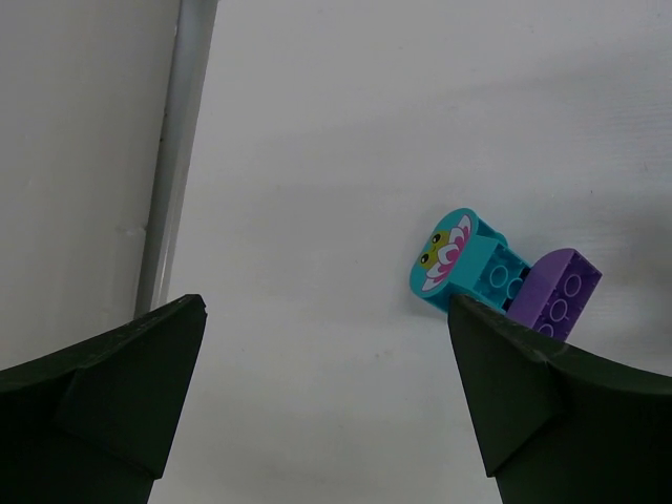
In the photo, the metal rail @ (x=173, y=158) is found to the left of the gripper.
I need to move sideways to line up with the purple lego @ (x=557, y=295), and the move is 12.6 cm to the right.
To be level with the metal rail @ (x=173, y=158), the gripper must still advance 27.0 cm.
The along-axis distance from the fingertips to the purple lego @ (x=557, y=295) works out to 4.4 cm.
